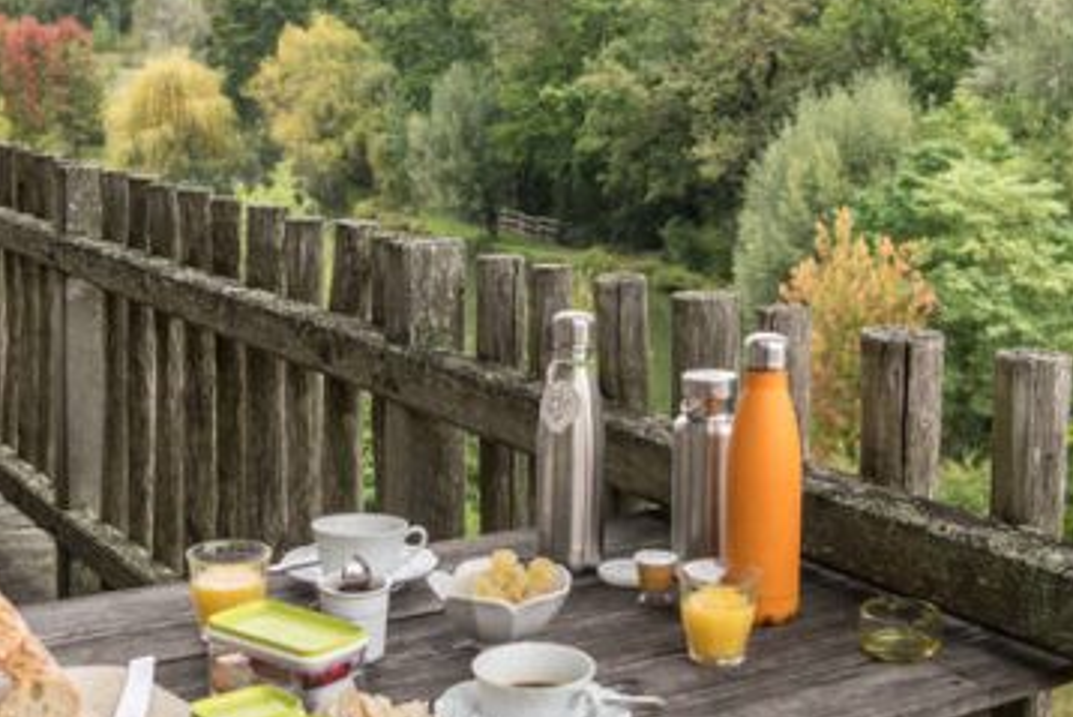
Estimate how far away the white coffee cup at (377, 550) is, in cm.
196.0
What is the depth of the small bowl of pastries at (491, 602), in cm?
182.2
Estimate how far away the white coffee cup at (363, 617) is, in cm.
179.2
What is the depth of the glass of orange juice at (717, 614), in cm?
172.6
